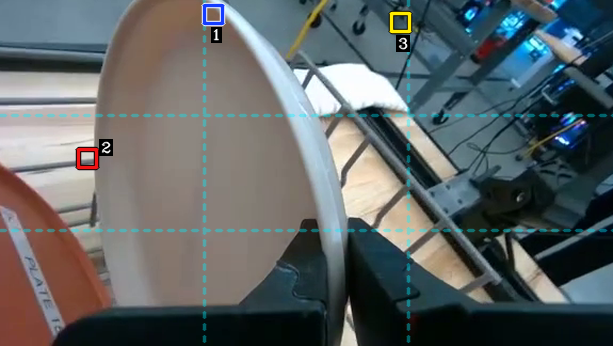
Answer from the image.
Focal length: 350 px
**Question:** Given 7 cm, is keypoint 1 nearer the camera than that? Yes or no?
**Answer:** No

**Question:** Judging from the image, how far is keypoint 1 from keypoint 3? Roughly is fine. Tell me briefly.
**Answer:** approx 275 cm

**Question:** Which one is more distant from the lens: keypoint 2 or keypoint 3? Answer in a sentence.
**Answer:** Keypoint 3, it's more distant.

